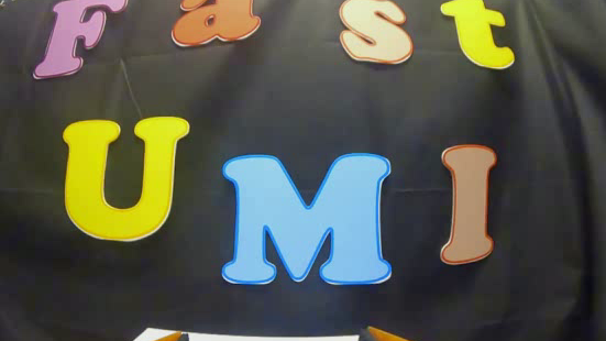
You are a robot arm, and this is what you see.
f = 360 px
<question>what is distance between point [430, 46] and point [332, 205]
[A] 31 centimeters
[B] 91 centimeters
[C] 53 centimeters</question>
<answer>[C]</answer>
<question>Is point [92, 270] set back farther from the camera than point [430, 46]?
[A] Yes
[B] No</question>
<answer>[B]</answer>
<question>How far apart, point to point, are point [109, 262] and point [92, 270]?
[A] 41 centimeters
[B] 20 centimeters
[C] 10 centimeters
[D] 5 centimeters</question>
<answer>[D]</answer>
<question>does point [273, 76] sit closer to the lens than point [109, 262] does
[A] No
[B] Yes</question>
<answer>[A]</answer>
